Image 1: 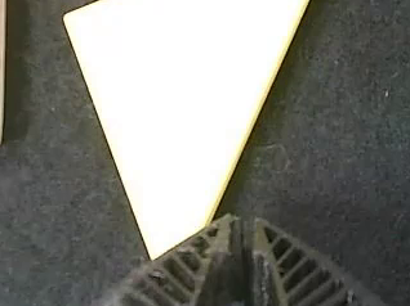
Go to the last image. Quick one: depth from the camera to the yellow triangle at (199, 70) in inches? The depth of the yellow triangle at (199, 70) is 5.0 inches.
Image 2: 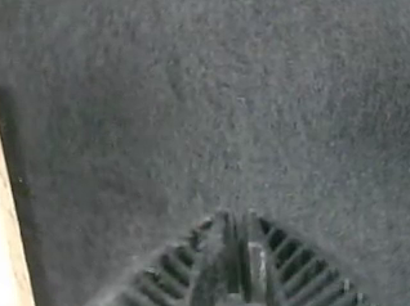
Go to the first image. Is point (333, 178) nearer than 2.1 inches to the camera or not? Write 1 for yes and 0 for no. 0
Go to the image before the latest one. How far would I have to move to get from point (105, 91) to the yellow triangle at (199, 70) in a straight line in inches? Going straight from point (105, 91) to the yellow triangle at (199, 70) covers 0.8 inches.
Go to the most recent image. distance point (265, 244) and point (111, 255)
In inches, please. The distance from point (265, 244) to point (111, 255) is 2.8 inches.
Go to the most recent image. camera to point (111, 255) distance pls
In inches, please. Point (111, 255) is at a depth of 7.0 inches.
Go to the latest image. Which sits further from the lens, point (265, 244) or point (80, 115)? In terms of distance to the camera, between point (80, 115) and point (265, 244) the larger belongs to point (80, 115).
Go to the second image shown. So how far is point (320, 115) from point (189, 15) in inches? Point (320, 115) and point (189, 15) are 1.9 inches apart.
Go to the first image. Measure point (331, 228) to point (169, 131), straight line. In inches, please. The actual distance between point (331, 228) and point (169, 131) is close to 1.7 inches.
